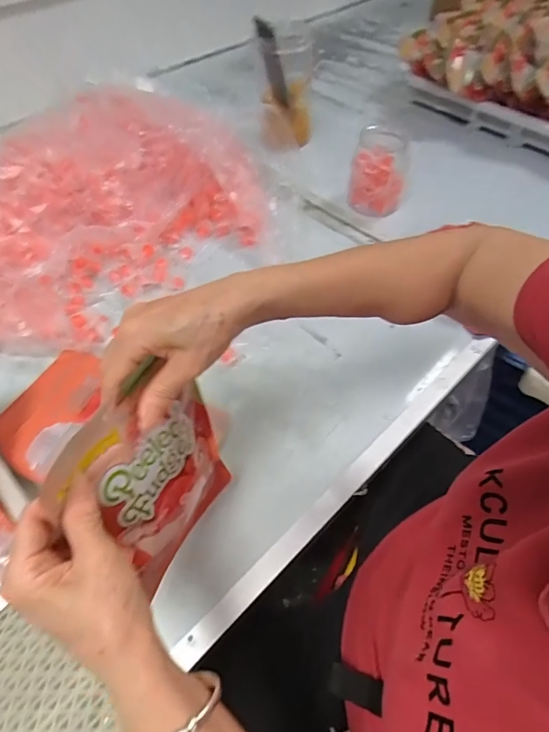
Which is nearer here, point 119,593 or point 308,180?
point 119,593

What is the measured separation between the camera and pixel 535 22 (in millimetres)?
1015

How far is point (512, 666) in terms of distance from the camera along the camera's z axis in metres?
0.202

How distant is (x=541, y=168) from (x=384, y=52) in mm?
709

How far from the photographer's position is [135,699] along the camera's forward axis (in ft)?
0.784

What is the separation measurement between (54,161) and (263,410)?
0.550m

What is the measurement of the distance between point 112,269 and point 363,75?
939 mm

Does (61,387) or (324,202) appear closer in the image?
(61,387)

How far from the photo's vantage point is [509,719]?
188mm

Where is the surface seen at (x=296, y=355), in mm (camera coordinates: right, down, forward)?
(32, -15, 618)

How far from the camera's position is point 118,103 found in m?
0.813

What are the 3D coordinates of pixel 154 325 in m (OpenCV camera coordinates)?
(-0.081, -0.027, 0.289)

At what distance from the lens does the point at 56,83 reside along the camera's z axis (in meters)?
1.145

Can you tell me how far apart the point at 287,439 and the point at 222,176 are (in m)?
0.483

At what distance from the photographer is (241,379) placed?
0.591 meters

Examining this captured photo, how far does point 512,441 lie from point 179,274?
1.841ft

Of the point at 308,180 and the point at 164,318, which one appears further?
the point at 308,180

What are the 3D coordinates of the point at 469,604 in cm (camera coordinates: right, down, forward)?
(11.5, 14.0, 25.3)

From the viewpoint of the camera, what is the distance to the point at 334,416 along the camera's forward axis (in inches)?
22.23

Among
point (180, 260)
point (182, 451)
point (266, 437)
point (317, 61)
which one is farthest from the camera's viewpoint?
point (317, 61)

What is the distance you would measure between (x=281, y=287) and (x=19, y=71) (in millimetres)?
1256

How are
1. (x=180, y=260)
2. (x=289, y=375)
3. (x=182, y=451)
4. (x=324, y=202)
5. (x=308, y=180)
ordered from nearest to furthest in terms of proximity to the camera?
(x=182, y=451), (x=289, y=375), (x=180, y=260), (x=324, y=202), (x=308, y=180)

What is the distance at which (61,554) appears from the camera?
0.904 ft
